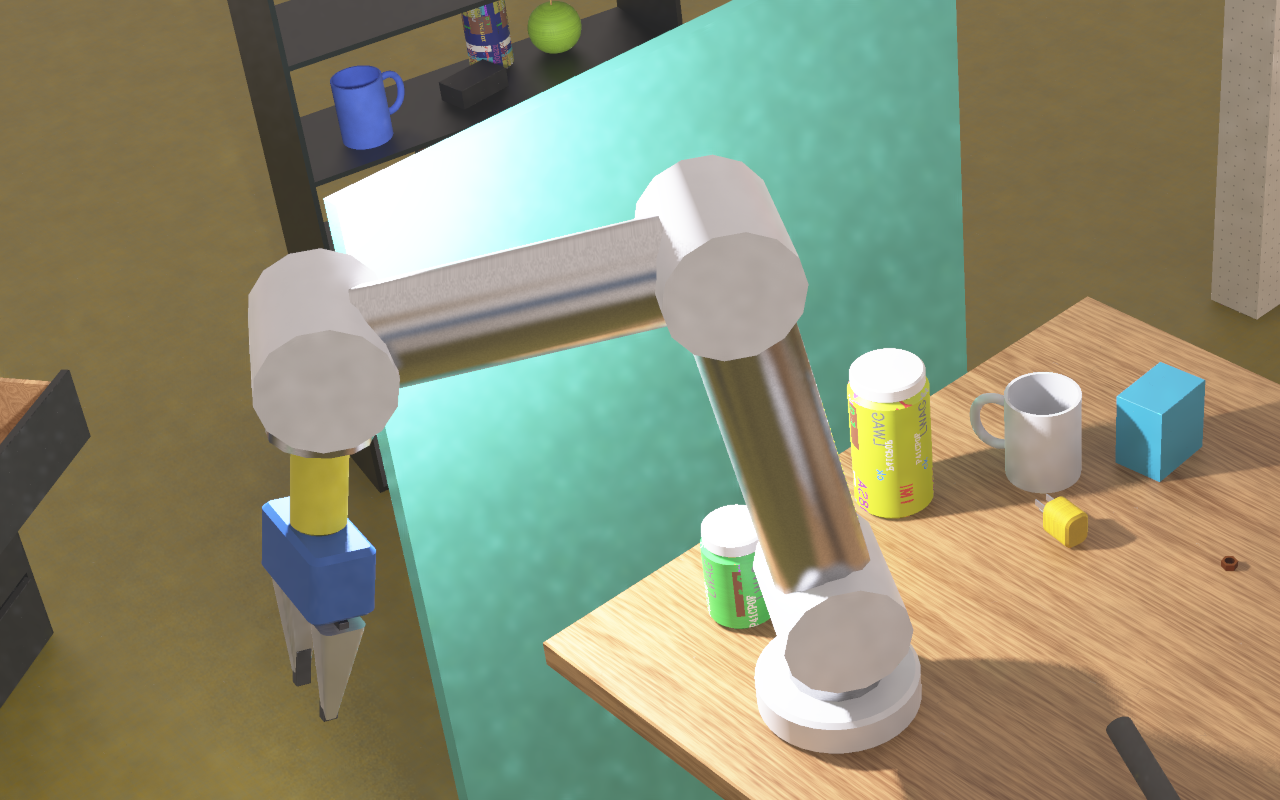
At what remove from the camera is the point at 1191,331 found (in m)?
3.45

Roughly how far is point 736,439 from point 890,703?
296 millimetres

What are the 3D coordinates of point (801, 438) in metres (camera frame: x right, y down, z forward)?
(0.123, 0.029, 1.673)

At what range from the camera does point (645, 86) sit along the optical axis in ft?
6.76

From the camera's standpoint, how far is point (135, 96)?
4538 millimetres

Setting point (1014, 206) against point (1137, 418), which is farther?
point (1014, 206)

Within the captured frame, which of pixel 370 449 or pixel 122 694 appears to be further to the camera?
pixel 370 449

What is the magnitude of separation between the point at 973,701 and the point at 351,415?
23.84 inches

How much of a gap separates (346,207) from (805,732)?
1.938 feet

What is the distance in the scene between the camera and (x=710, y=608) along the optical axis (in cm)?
197.2

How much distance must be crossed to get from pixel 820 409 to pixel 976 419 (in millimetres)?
455

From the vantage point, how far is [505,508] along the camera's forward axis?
7.097 ft

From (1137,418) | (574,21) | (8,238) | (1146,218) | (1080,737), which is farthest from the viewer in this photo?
(8,238)

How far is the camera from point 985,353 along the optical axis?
11.370ft

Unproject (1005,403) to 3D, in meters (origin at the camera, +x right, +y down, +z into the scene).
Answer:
(0.341, 0.003, 2.054)

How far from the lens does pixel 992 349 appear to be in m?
3.47

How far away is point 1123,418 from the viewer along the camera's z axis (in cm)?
206.5
